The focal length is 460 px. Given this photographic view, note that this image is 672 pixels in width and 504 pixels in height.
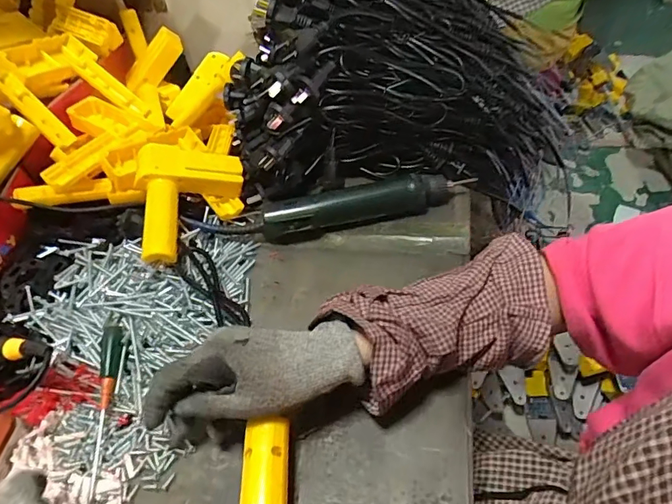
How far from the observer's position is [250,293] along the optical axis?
478 millimetres

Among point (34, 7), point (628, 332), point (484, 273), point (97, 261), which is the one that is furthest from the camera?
point (34, 7)

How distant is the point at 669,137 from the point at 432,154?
121.5 centimetres

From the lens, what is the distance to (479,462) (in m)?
0.50

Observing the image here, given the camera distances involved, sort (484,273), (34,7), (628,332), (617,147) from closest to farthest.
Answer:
(628,332) → (484,273) → (34,7) → (617,147)

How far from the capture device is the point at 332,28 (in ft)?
1.59

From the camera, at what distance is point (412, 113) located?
20.38 inches

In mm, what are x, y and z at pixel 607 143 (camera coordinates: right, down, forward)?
(992, -396, 1681)

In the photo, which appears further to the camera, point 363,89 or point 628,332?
point 363,89

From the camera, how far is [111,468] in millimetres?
374

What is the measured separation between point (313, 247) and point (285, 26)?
0.23 meters

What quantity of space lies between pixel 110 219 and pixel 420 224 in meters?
0.35

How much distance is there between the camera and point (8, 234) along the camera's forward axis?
1.685ft

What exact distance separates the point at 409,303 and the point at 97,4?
0.66 meters

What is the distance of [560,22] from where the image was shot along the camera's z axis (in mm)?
1119

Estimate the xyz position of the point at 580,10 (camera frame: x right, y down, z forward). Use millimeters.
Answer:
(596, -590, 1125)

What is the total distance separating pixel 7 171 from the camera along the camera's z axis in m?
0.51

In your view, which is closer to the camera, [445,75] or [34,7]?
[445,75]

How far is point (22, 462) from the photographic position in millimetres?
367

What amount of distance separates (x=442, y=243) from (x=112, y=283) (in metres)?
0.35

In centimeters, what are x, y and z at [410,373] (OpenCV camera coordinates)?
(5.6, 9.0, 34.3)

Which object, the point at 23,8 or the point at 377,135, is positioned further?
the point at 23,8

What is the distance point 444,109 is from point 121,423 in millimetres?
450
